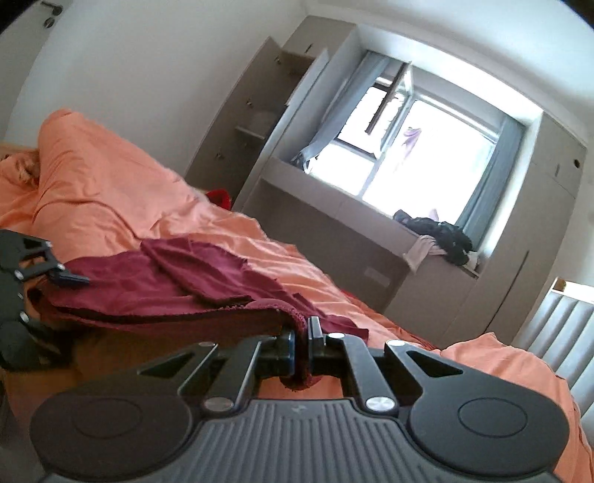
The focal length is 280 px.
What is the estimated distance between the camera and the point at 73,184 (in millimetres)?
416

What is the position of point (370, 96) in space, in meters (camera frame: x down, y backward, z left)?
(-1.742, -2.523, -0.734)

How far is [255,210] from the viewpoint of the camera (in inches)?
92.95

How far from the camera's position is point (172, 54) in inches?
51.85

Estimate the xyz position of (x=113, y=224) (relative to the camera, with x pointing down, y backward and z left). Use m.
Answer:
(-0.063, -0.414, 0.340)

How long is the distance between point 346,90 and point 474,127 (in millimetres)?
1368

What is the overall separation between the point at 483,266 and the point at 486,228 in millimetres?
533

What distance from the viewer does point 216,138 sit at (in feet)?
7.144

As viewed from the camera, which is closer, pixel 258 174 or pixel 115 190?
pixel 115 190

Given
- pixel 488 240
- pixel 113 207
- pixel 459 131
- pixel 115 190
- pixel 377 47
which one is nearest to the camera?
pixel 113 207

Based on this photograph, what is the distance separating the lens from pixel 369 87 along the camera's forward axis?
2318 millimetres

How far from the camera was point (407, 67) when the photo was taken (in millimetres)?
1850

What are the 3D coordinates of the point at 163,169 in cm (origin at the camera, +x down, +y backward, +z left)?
(-38.0, -101.7, 57.8)

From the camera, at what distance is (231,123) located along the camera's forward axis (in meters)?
2.213

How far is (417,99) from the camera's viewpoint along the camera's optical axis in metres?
2.373

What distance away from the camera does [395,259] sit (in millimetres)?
2375

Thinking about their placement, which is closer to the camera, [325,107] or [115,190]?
[115,190]

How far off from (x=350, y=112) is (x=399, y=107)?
53.9 cm

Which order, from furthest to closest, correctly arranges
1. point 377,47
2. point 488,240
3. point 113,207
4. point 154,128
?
point 377,47 > point 488,240 > point 154,128 > point 113,207

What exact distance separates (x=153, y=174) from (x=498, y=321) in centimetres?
229.6

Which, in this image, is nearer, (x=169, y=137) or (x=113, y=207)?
(x=113, y=207)

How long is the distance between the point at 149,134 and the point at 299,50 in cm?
156.1

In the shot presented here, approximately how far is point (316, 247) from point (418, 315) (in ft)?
3.773
